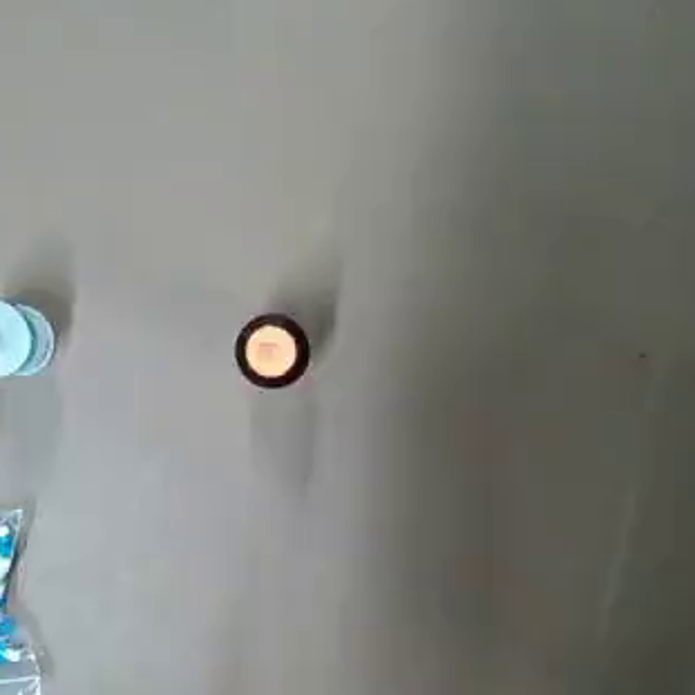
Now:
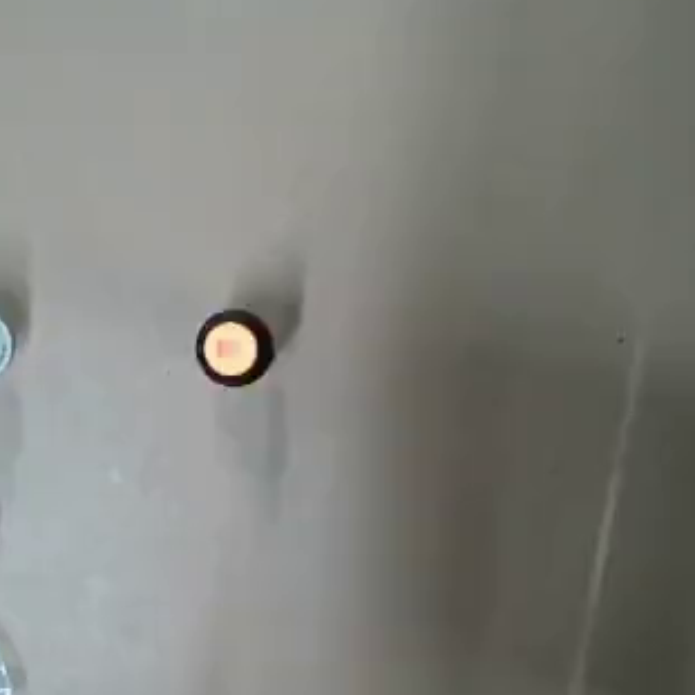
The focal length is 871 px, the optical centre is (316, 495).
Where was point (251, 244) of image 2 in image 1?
[288, 252]
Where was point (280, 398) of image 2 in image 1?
[312, 401]
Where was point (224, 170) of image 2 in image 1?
[265, 180]
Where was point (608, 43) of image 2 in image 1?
[638, 69]
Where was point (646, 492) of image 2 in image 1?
[663, 503]
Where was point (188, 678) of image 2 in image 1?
[212, 671]
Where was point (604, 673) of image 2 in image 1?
[617, 679]
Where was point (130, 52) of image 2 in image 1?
[179, 64]
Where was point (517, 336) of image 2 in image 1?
[542, 348]
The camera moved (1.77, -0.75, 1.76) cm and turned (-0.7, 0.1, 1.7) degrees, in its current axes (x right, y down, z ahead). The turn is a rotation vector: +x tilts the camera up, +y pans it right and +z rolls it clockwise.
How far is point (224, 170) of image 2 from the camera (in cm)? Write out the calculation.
Match in image 1: (265, 180)
Lens distortion: small
Corrected for the turn = (265, 180) rotated by (0.7, -0.1, -1.7) degrees = (254, 170)
Parallax in x = 254 - 224 = 30 px
Pixels from centre = 254 - 316 = -62 px
Depth = (focal length * move right - pixels from centre * move ahead) / parallax = (871 * 1.77 - (-62) * 1.76) / 30 = (1541.67 - (-109.12)) / 30 = 1650.79 / 30 = 55.0 cm
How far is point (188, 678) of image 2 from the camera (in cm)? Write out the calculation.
Match in image 1: (212, 671)
Lens distortion: small
Corrected for the turn = (212, 671) rotated by (0.7, -0.1, -1.7) degrees = (216, 663)
Parallax in x = 216 - 188 = 28 px
Pixels from centre = 216 - 316 = -100 px
Depth = (focal length * move right - pixels from centre * move ahead) / parallax = (871 * 1.77 - (-100) * 1.76) / 28 = (1541.67 - (-176)) / 28 = 1717.67 / 28 = 61.3 cm
